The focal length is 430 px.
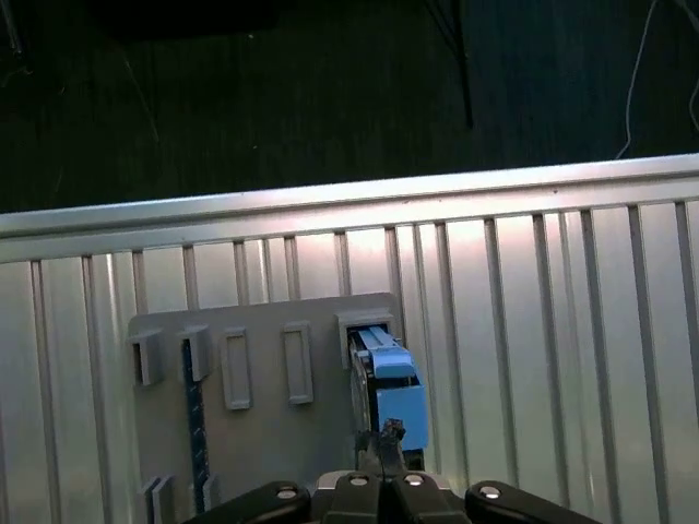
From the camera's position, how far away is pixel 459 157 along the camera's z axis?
115.5 centimetres

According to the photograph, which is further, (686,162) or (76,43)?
(76,43)

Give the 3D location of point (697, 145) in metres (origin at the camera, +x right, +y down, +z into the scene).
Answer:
(0.971, -0.338, 1.192)

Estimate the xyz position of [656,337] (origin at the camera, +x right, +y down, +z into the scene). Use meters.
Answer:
(0.248, 0.057, 0.344)

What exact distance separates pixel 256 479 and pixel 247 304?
0.134 metres

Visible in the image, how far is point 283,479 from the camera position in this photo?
32.4cm

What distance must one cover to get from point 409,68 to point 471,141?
0.849 feet

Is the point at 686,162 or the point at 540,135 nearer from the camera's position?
the point at 686,162

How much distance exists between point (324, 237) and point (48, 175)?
3.714 feet

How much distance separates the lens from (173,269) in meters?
0.334

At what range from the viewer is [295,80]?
1145mm

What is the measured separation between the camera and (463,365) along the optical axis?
0.340 m

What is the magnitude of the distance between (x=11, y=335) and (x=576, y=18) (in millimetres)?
1456

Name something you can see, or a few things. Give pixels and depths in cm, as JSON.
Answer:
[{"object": "holder", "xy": [262, 427], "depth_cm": 32.6}]

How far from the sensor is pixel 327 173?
3.733ft

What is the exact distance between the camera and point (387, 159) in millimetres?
1145

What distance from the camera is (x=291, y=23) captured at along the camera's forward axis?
3.768 ft
